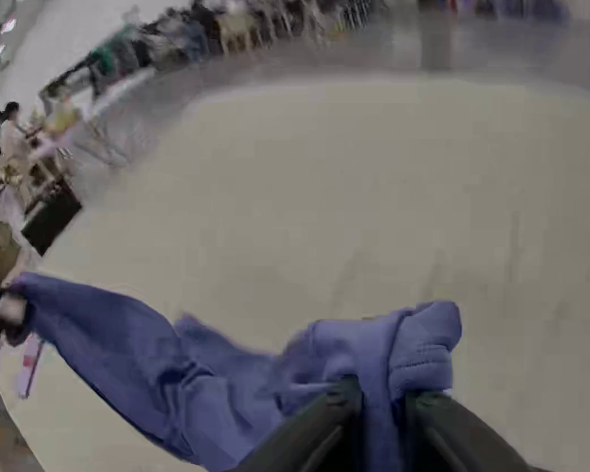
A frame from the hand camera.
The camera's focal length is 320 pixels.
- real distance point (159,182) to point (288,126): 0.443 meters
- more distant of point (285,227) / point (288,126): Point (288,126)
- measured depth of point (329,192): 0.659 meters
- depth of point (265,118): 1.059 meters
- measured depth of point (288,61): 3.607 meters
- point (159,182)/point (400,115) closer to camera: Point (400,115)
